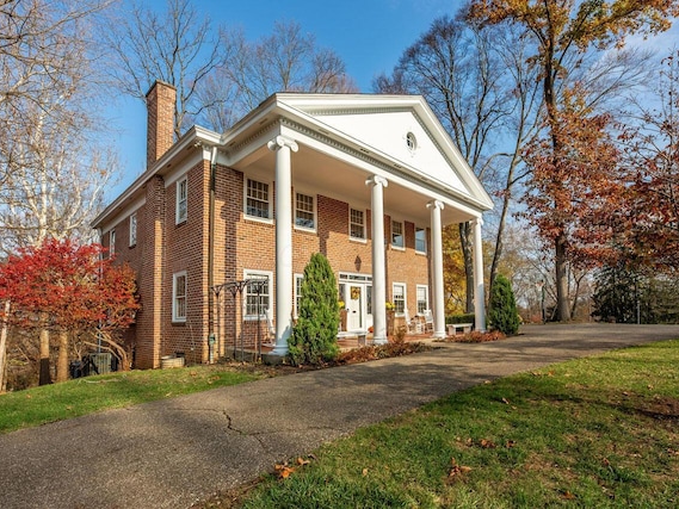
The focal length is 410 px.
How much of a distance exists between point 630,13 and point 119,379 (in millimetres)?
23175

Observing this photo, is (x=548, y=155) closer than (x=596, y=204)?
No

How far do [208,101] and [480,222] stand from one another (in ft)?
60.2

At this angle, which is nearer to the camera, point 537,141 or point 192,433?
point 192,433

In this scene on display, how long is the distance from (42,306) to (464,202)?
13649 mm

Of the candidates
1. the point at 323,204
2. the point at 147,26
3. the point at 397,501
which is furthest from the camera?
the point at 147,26

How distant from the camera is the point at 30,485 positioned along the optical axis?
10.9ft

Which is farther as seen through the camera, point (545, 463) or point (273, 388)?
point (273, 388)

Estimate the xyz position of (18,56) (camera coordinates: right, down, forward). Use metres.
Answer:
(-5.38, -3.32, 7.14)

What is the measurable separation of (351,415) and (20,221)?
18.6 m

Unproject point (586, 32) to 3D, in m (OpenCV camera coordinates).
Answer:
(11.18, -10.04, 18.31)

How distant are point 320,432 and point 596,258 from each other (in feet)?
58.2

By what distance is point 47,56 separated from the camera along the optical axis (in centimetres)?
763

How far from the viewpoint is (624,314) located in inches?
898

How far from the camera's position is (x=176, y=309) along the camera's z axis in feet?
38.4

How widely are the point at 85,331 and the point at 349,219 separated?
28.8 ft

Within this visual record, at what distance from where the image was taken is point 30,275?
34.6 feet

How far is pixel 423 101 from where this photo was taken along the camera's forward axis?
13634 mm

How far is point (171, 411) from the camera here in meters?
5.26

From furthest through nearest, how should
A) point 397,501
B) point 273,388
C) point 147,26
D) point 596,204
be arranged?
point 147,26 > point 596,204 > point 273,388 > point 397,501

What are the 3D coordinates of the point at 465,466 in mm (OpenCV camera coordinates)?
(967, 1622, 3123)

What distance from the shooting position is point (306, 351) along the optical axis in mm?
8374

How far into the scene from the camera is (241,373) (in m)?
7.82
